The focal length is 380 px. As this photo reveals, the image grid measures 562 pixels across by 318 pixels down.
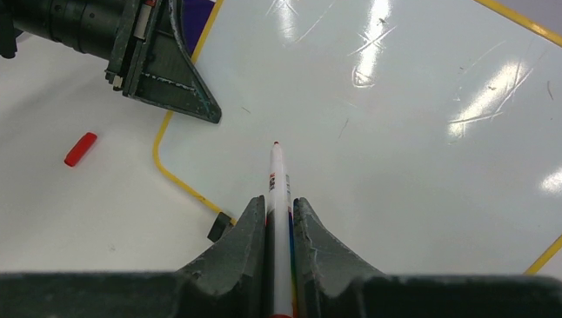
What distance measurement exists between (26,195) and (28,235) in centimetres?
4.3

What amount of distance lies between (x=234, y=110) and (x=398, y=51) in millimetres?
153

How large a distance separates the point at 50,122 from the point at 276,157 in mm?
342

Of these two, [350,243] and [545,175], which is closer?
[545,175]

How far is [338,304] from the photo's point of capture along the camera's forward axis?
0.146 ft

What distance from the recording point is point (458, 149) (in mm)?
295

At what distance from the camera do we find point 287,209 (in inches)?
5.62

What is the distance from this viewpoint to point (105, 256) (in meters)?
0.354

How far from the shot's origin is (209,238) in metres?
0.372

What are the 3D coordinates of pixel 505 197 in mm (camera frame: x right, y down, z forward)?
(175, 30, 290)

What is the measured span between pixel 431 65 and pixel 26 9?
0.327 m

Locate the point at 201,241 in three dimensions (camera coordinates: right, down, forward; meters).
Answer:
(-0.081, 0.084, 0.382)

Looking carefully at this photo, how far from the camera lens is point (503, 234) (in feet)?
0.971

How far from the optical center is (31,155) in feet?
1.282

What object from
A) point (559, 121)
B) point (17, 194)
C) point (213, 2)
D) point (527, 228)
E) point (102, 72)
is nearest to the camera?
point (559, 121)

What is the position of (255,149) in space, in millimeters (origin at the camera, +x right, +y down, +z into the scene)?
(-24, -8, 353)

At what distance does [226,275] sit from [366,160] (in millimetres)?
261

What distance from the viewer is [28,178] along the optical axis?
1.238 ft

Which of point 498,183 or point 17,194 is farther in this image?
point 17,194

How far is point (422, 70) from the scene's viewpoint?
0.293 m

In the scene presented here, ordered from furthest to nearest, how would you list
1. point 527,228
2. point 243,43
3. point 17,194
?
point 17,194
point 243,43
point 527,228

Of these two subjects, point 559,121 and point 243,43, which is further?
point 243,43

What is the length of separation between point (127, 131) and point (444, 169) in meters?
0.338
